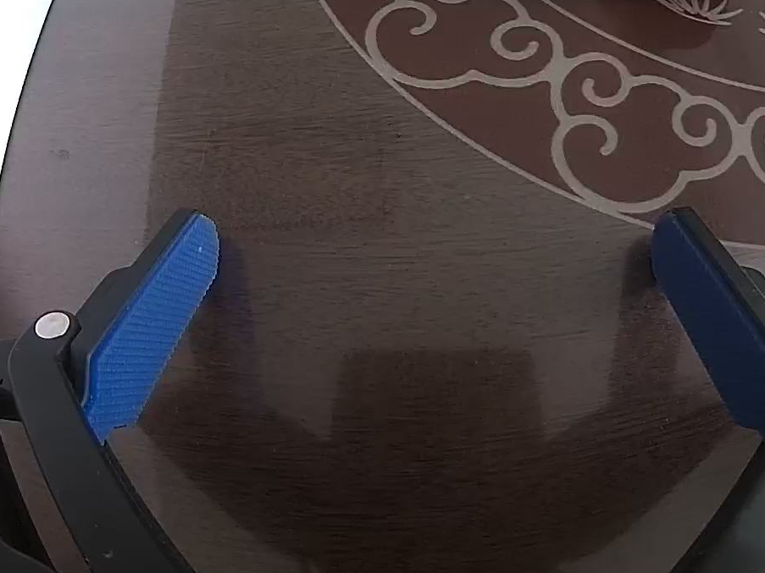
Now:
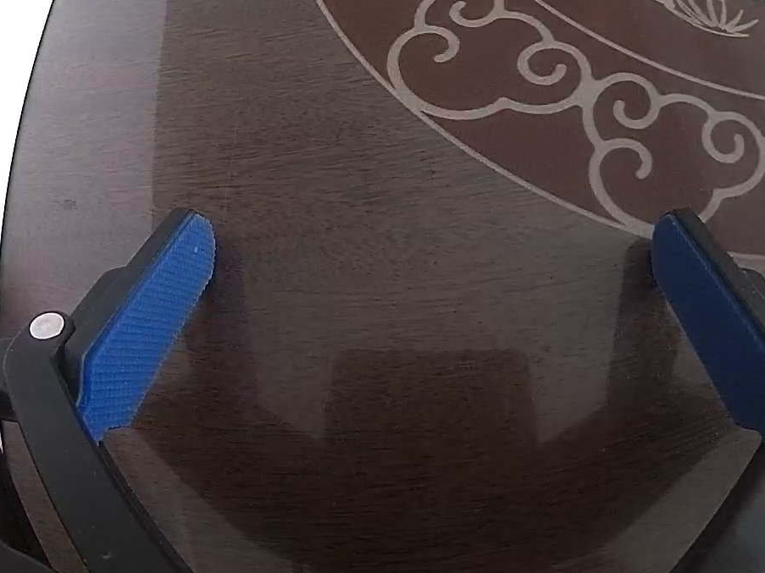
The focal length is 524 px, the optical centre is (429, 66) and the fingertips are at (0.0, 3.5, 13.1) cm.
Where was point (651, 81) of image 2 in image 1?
[624, 62]
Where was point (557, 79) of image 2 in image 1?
[529, 55]
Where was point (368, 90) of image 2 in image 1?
[345, 58]
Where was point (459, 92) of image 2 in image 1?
[431, 63]
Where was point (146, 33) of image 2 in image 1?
[147, 1]
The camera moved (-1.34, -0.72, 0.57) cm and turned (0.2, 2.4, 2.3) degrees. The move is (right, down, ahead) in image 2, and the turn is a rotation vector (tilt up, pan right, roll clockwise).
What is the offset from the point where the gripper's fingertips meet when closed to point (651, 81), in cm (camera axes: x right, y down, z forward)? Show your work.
In image 1: (624, 62)
Lens distortion: too large to triangulate
Estimated depth ≈ 14.1 cm
Right of the camera ≈ 6.4 cm
Down from the camera ≈ 0.4 cm
From the fingertips = (right, down, depth) - fingertips = (6.4, 0.4, 14.1) - (0.0, 3.5, 13.1) = (6.4, -3.1, 1.0) cm
Would the fingertips close on that exact spot? no
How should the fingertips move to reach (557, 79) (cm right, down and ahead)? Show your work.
In image 1: (529, 55)
Lens distortion: small
Without the rotation = (529, 55) rotated by (-0.2, -2.4, -2.3) degrees = (506, 53)
Shift in x = 506 - 557 = -51 px
Pixels from centre = 506 - 429 = 77 px
Depth = (focal length × move right - pixels from centre × move ahead) / shift = (524 × (-1.34) - 77 × 0.57) / (-51) = (-702.16 - 43.89) / (-51) = -746.05 / (-51) = 14.6 cm
Right of the camera = (x - centre x) × depth / focal length = (557 - 429) × 14.6 / 524 = 3.6 cm
Down from the camera = (y - centre y) × depth / focal length = (79 - 66) × 14.6 / 524 = 0.4 cm
From the fingertips = (right, down, depth) - fingertips = (3.6, 0.4, 14.6) - (0.0, 3.5, 13.1) = (3.6, -3.1, 1.5) cm
Would the fingertips close on that exact spot? no
